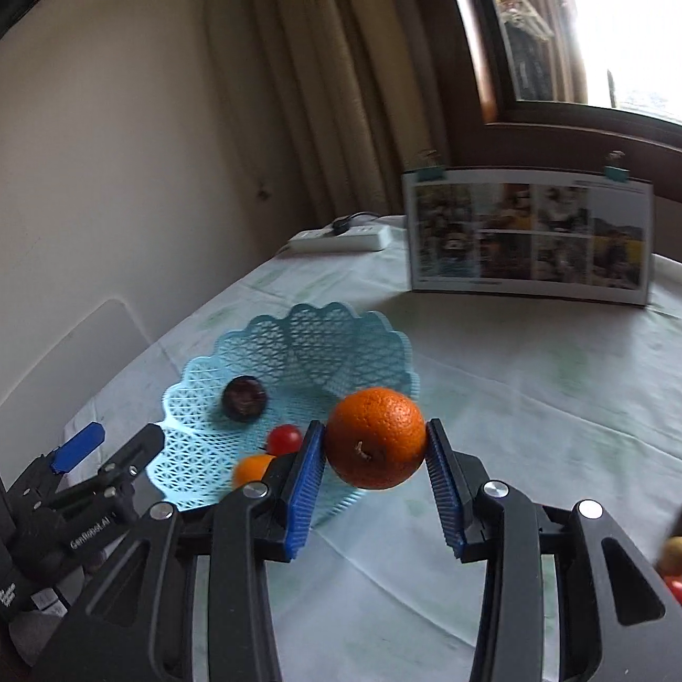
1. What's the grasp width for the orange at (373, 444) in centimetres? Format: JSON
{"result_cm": 3.6}
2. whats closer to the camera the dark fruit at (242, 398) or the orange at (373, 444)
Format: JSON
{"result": "orange"}
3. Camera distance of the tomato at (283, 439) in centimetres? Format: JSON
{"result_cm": 21.6}
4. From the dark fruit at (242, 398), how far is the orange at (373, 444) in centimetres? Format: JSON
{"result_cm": 19.2}
